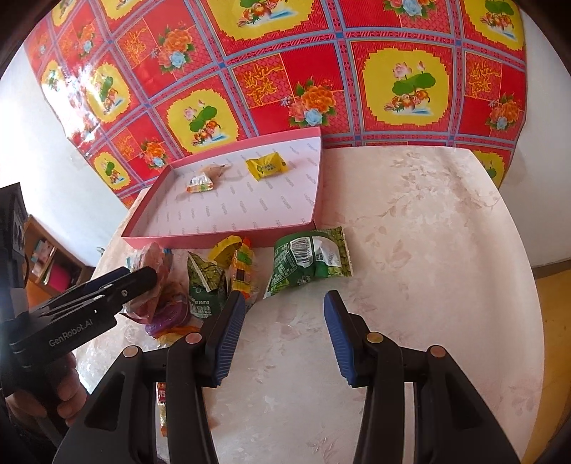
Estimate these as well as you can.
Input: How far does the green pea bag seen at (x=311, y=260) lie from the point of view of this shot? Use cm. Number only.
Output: 15.0
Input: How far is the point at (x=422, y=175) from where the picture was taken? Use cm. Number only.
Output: 20.4
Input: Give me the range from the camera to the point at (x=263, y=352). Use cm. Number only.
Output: 15.0
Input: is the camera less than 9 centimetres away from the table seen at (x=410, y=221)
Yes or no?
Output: no
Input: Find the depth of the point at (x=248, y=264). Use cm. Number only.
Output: 16.3
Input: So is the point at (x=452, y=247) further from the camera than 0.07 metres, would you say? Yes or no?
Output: yes
